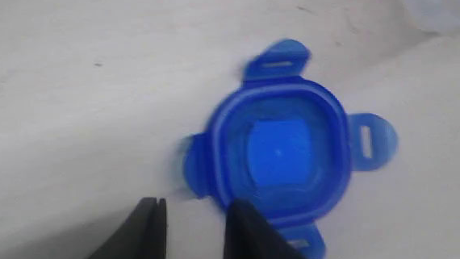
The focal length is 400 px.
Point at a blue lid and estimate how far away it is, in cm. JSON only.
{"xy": [281, 148], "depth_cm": 21.3}
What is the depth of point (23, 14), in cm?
19.5
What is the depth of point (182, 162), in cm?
20.8
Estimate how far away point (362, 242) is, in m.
0.230
